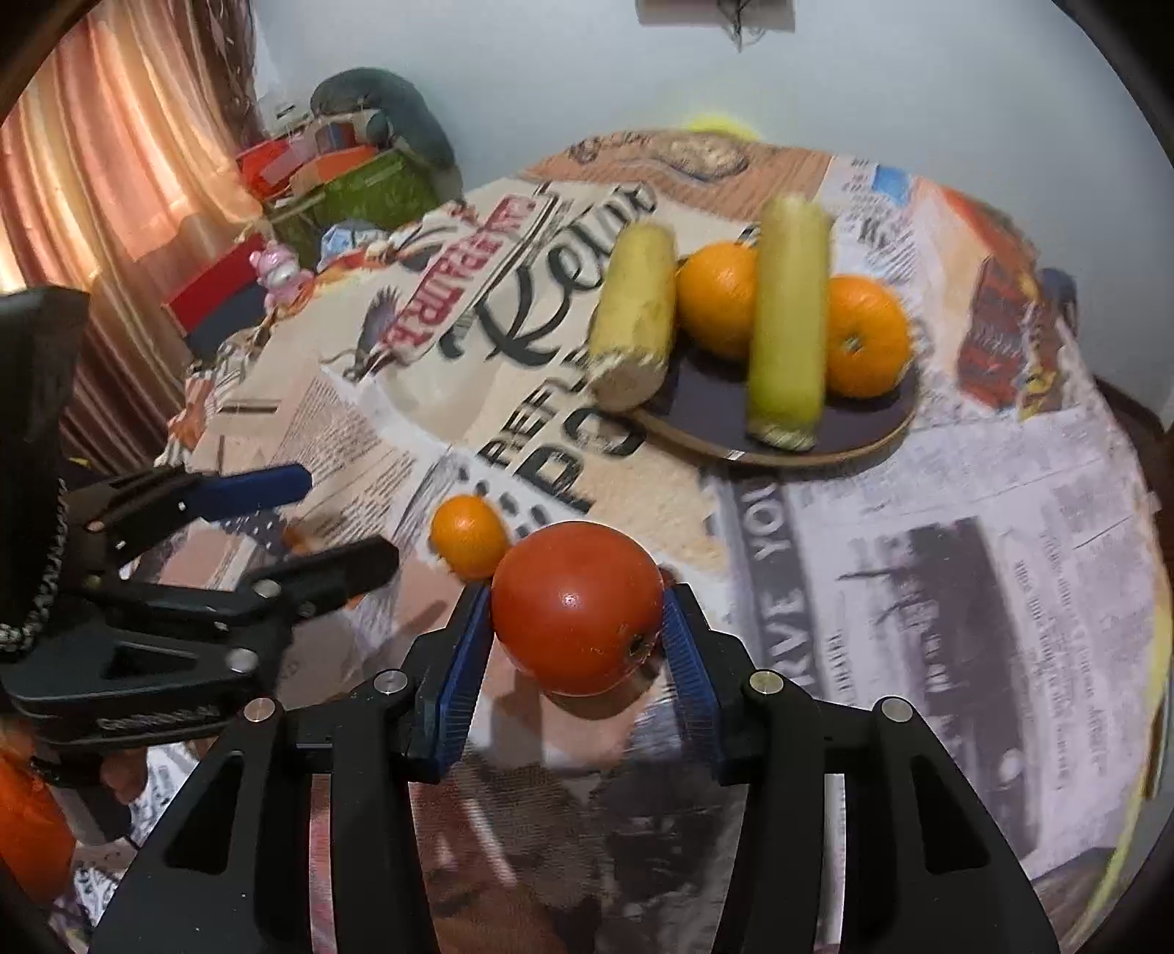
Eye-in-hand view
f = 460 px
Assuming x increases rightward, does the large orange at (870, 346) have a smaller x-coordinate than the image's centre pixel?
No.

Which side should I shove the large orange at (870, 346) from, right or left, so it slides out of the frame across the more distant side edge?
Right.

